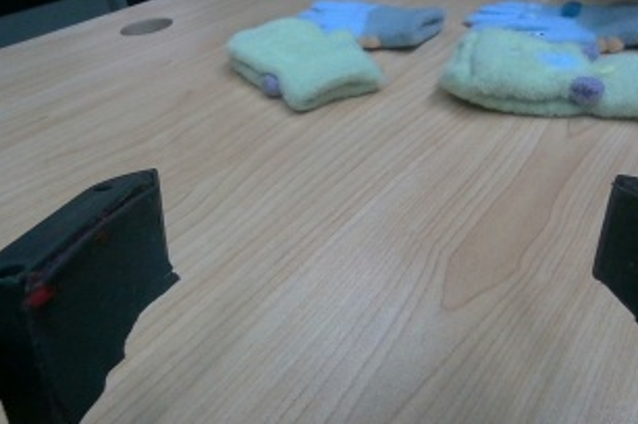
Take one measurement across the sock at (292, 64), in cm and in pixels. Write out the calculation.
Physical size ≈ 7.6 cm
Opposite edges: (246, 78), (358, 46)
Apparent size = √((358 − 246)² + (78 − 46)²) = 116 px
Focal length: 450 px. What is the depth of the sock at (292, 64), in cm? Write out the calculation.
Depth = focal length × physical size ÷ apparent size = 450 × 7.6 ÷ 116 = 29.5 cm
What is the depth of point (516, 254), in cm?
16.7
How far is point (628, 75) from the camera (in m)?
0.239
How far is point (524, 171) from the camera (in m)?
0.206
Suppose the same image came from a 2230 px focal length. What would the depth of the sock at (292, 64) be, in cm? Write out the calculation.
Depth = focal length × physical size ÷ apparent size = 2230 × 7.6 ÷ 116 = 146.1 cm
